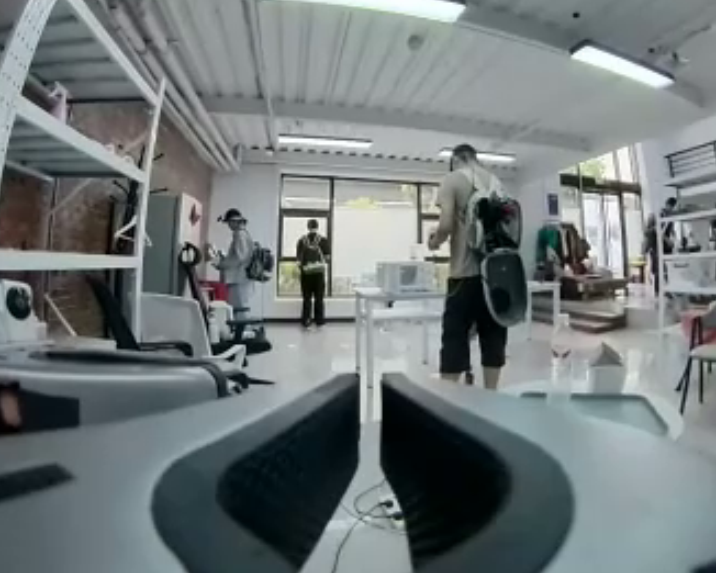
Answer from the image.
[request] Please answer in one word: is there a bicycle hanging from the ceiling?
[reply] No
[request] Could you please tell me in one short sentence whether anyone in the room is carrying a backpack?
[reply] Yes, there are people wearing backpacks.
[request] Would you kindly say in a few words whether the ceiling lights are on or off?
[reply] Switched on
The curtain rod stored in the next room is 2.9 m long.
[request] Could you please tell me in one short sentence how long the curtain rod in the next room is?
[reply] The curtain rod is 2.9 m long.
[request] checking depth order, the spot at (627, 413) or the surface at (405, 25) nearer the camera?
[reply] The spot at (627, 413).
